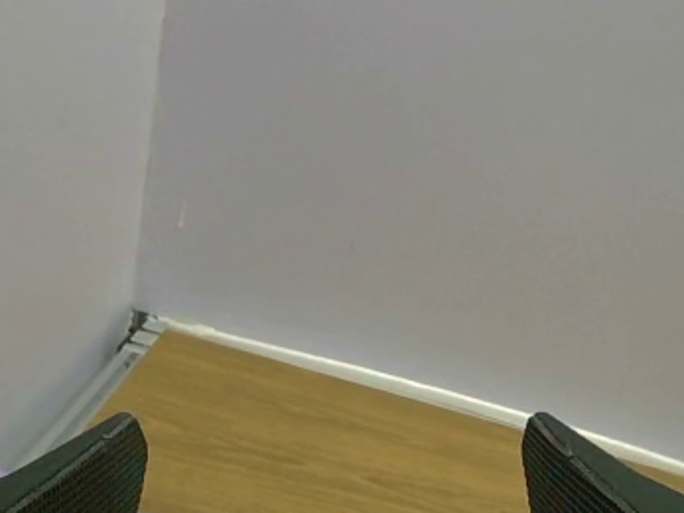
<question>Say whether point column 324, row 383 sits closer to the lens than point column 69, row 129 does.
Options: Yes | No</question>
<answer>No</answer>
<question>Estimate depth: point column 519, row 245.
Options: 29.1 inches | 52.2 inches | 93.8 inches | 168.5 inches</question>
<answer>29.1 inches</answer>
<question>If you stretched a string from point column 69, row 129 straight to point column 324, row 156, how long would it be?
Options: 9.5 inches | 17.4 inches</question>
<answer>9.5 inches</answer>
